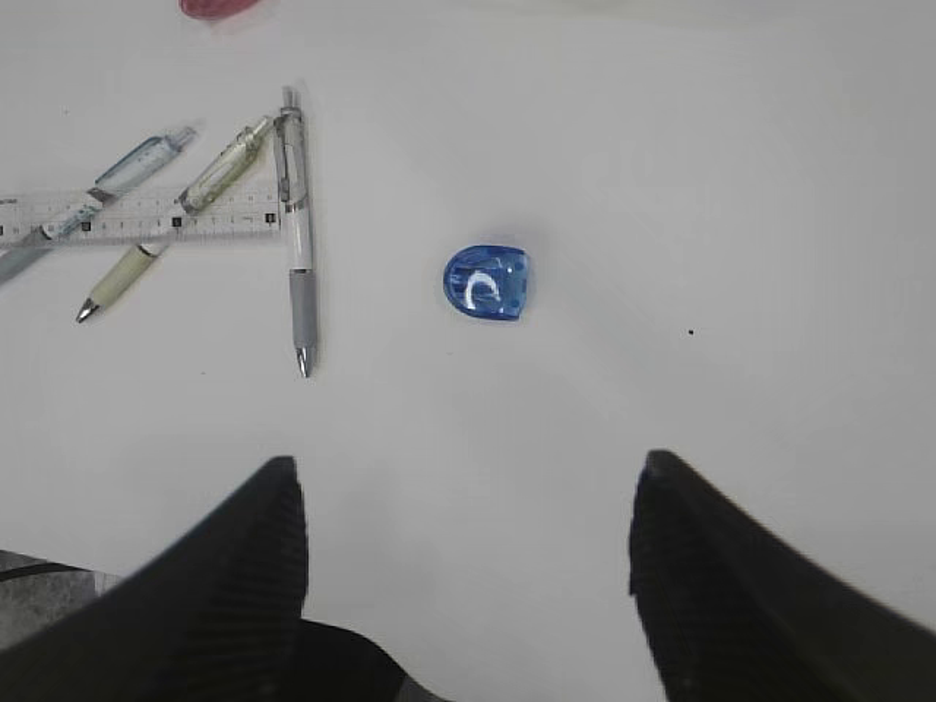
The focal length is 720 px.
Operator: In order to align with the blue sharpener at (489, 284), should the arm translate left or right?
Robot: Looks like right.
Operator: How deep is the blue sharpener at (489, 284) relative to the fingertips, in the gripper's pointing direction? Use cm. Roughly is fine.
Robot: 22 cm forward.
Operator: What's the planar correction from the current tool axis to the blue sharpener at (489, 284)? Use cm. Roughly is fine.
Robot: You'd move 2 cm right and 5 cm down.
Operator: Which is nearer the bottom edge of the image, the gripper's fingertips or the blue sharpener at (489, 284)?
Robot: The gripper's fingertips are closer to the bottom edge than the blue sharpener at (489, 284).
